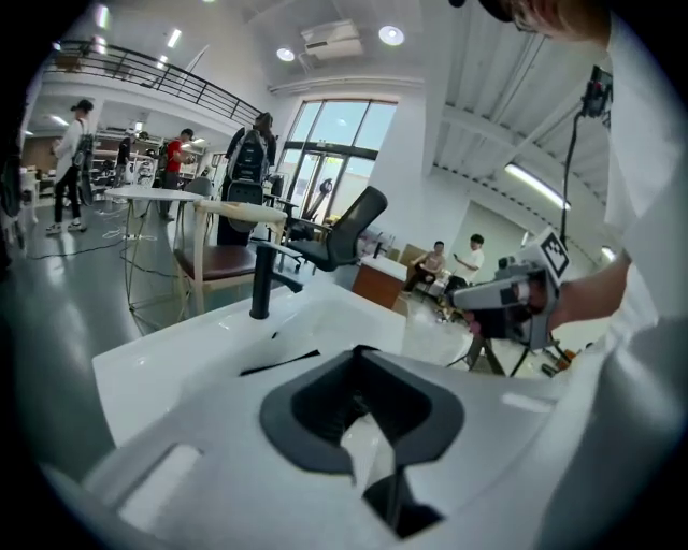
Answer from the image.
The surface at 248,307 lies at roughly 0.36 m from the camera.
The distance from the camera to the surface at 378,206 is 1.16 m.
Depth comparison of the surface at 426,285 and the surface at 368,280: the farther is the surface at 426,285.
The distance from the surface at 243,320 to the surface at 426,285 is 3.68 m.
